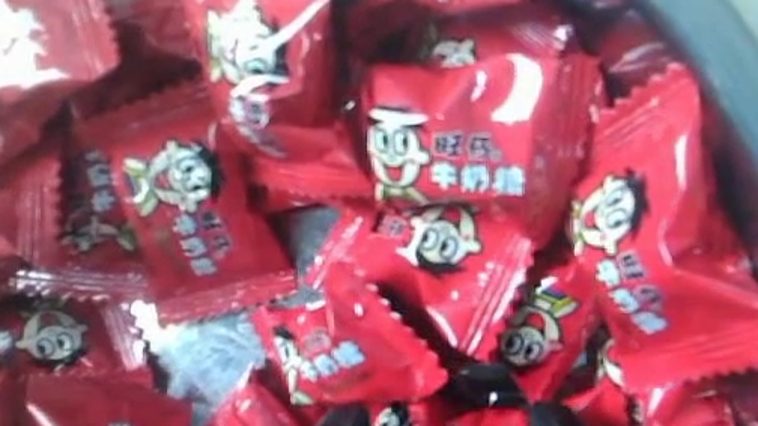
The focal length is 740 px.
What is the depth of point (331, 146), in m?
0.120
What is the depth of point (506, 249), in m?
0.120
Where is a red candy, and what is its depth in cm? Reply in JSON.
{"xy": [689, 313], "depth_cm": 10.5}
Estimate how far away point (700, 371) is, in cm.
10.7
